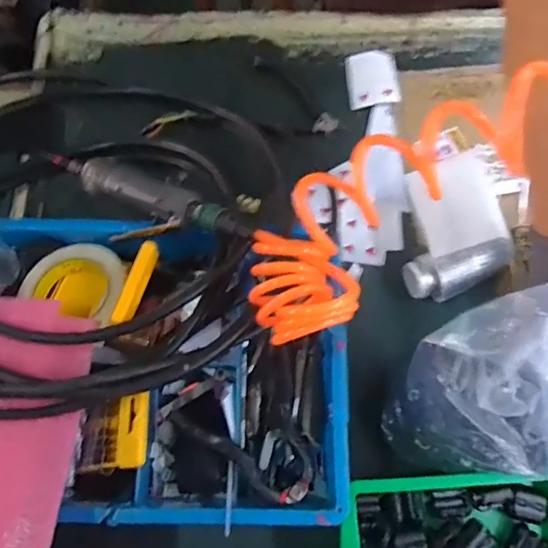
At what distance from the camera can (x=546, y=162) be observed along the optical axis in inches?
16.39

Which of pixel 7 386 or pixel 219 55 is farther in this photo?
pixel 219 55

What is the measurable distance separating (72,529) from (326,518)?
0.253 m

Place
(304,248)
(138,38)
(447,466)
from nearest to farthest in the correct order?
1. (304,248)
2. (447,466)
3. (138,38)

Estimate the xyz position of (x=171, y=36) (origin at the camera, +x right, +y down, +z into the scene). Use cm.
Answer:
(-13.4, -31.0, 68.6)

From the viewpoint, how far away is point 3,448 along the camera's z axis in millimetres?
441

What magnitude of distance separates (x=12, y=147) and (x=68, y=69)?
0.137m

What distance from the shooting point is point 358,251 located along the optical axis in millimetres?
595

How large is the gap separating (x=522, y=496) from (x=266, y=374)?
0.268 meters

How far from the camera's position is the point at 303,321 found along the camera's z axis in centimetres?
38.9

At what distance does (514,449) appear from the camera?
0.427 meters

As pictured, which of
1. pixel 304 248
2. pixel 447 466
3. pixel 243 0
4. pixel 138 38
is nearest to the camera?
pixel 304 248

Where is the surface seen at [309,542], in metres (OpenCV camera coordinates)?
(0.033, 0.252, 0.492)

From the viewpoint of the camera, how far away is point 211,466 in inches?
18.83

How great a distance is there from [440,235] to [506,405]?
19.3 centimetres

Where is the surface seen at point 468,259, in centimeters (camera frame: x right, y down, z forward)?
(20.1, -1.5, 54.4)

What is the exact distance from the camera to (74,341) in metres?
0.471

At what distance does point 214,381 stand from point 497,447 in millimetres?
263

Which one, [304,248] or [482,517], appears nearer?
[304,248]

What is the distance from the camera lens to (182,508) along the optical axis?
456mm

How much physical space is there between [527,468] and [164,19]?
66.0 cm

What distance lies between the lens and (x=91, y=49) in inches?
27.72

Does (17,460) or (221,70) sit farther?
(221,70)
